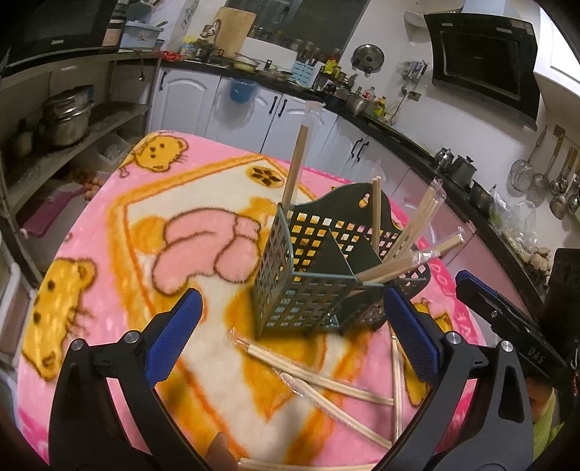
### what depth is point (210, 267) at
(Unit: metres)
Roughly 0.262 m

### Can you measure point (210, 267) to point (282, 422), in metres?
Roughly 0.197 m

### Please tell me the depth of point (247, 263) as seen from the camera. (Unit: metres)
Roughly 0.289 m

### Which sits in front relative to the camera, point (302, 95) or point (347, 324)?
Point (347, 324)

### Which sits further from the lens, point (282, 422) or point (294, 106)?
Point (294, 106)

